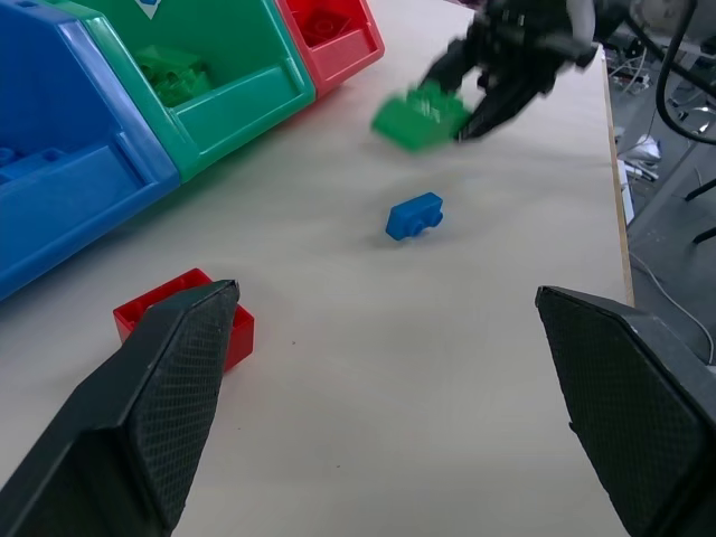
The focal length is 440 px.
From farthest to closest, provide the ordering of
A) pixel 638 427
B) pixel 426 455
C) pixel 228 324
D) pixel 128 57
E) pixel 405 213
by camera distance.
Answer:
pixel 405 213 > pixel 128 57 > pixel 426 455 > pixel 228 324 > pixel 638 427

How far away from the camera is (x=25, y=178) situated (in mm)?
138

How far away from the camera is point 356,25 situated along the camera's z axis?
0.322 meters

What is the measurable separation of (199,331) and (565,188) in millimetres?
280

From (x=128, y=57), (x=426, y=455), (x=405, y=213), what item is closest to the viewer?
(x=426, y=455)

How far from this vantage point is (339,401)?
0.501ft

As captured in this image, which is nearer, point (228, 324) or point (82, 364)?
point (228, 324)

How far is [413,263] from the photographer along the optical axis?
214 millimetres

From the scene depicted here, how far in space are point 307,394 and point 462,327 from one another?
7.4 cm

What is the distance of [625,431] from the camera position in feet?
0.228

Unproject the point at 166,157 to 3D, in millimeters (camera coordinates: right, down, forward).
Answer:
(-76, -45, 175)

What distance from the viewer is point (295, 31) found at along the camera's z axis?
0.253 metres

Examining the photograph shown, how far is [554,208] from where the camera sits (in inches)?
10.75

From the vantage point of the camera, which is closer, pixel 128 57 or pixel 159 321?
pixel 159 321

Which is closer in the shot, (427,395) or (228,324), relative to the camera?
(228,324)

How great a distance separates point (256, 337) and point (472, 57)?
0.233m

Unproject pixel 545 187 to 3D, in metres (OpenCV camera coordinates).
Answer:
(0.123, -0.055, 0.289)

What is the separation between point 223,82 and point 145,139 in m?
0.112

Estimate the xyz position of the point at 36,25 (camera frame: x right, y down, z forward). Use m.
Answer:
(-0.111, -0.085, 0.151)

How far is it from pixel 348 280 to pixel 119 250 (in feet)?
0.323

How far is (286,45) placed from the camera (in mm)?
246

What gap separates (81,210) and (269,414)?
0.307 ft

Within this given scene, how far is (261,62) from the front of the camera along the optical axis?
0.250 meters
